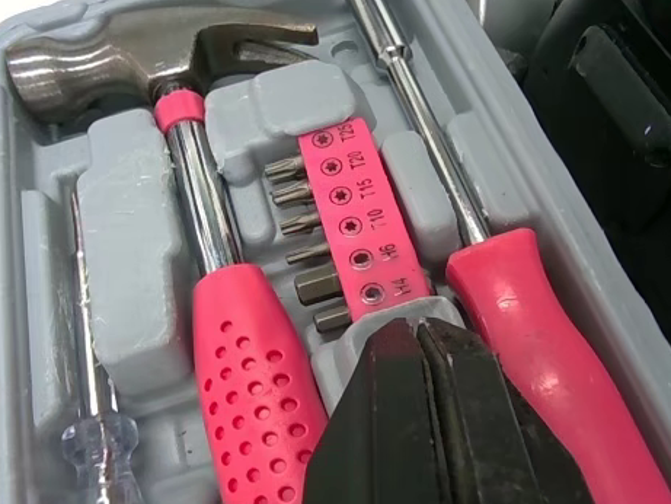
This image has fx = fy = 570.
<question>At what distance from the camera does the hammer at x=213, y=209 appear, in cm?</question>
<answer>I'd estimate 12.1 cm.</answer>
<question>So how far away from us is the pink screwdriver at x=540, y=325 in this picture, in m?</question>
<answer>The depth is 0.095 m.</answer>
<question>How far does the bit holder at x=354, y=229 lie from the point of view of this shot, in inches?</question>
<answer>Its depth is about 4.4 in.</answer>
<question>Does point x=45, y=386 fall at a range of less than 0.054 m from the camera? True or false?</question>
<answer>False.</answer>
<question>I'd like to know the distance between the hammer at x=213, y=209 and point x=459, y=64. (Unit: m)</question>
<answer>It's about 0.065 m.</answer>
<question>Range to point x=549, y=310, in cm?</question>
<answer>Maybe 9.7 cm.</answer>
